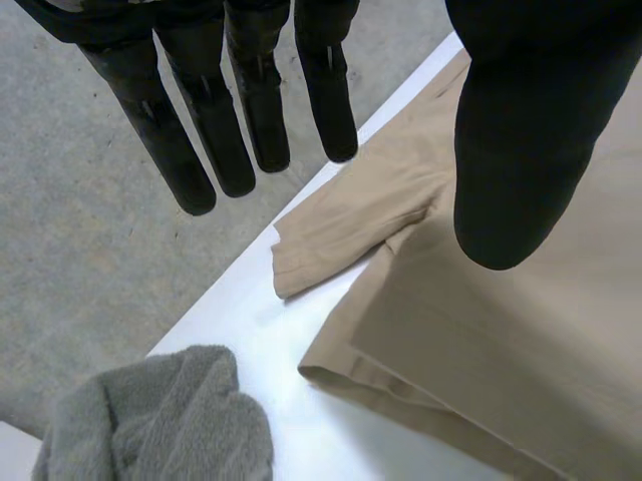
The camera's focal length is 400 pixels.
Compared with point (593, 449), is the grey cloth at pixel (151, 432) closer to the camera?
no
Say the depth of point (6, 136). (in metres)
roughly 0.525 metres
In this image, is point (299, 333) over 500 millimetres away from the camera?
no
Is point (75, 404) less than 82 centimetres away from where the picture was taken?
yes
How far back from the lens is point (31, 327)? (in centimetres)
roughly 56.8 centimetres
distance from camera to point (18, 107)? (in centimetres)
roughly 52.5 centimetres
